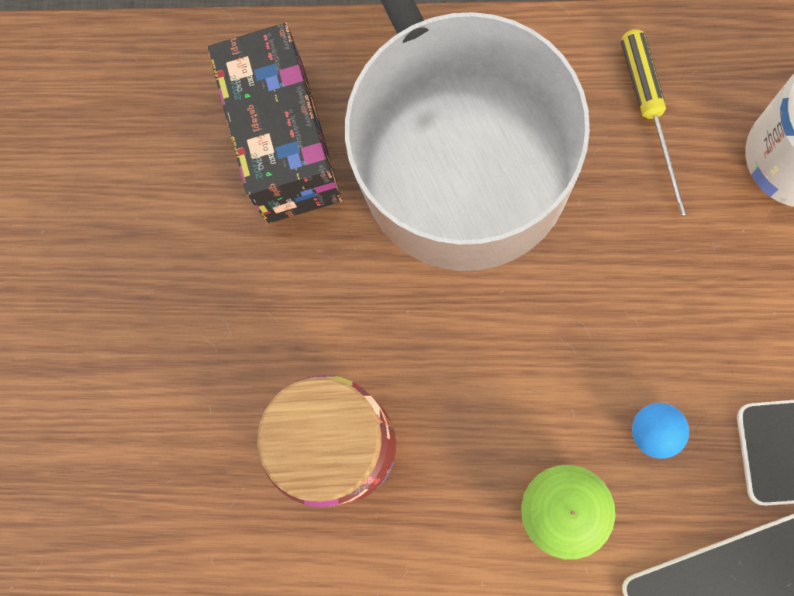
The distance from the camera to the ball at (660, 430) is 69.0 centimetres.
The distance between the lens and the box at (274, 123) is 71.2 centimetres.
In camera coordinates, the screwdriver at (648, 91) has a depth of 75.9 centimetres.
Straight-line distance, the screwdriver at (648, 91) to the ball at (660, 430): 26.1 centimetres.
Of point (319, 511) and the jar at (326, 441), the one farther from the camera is point (319, 511).
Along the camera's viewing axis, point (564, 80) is 70.5 centimetres out.
